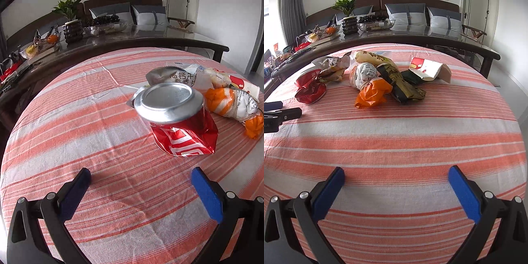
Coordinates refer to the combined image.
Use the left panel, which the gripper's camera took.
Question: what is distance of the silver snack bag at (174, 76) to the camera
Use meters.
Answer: 0.134 m

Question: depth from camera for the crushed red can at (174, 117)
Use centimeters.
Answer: 8.9 cm

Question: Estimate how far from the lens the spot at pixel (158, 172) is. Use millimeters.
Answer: 112 mm

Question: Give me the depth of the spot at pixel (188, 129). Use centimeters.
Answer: 9.0 cm

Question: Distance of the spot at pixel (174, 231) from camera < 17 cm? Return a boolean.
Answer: true

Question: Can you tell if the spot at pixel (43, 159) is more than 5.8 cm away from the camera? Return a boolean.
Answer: true

